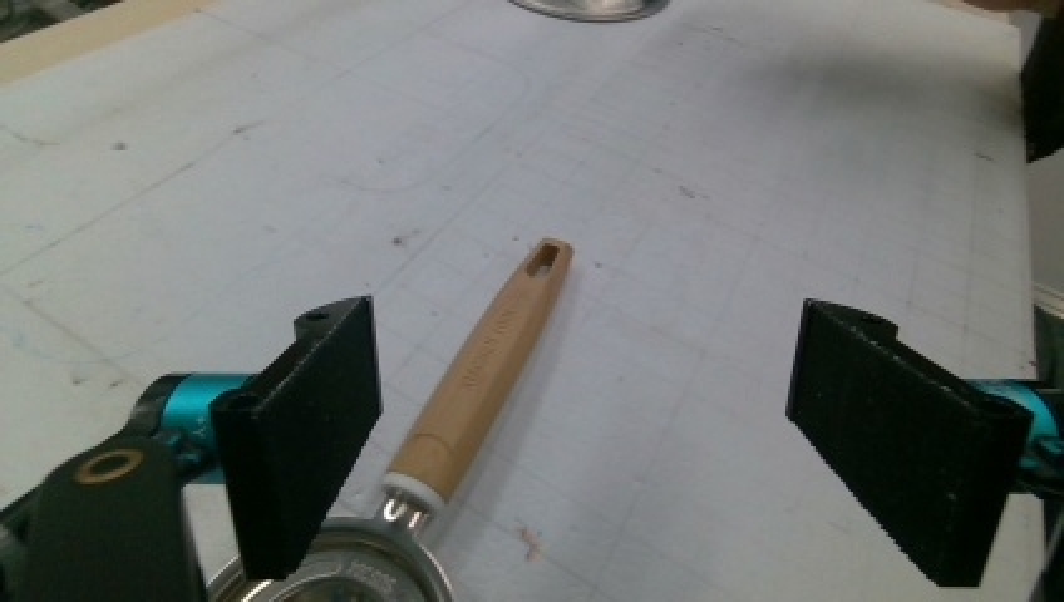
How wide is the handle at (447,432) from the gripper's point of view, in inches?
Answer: Something like 0.8 in.
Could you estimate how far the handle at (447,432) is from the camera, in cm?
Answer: Around 16.7 cm.
